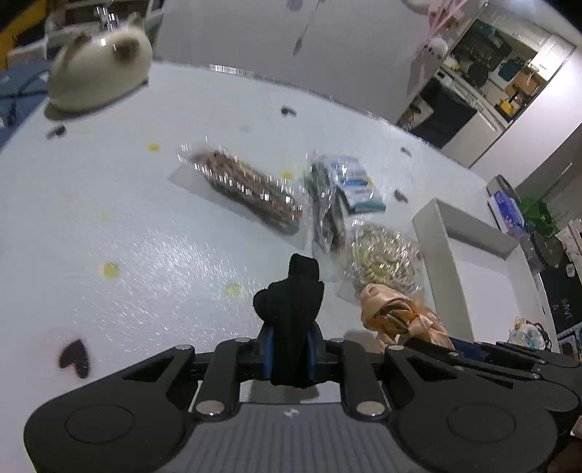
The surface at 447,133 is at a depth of one hundred twenty-three centimetres.
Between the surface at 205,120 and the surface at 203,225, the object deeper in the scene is the surface at 205,120.
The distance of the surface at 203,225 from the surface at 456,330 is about thirty centimetres.
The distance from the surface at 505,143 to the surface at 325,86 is one hundred fifty-five centimetres.
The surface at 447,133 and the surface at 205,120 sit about one hundred forty-seven centimetres from each other.
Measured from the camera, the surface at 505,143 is one hundred forty-one centimetres away.
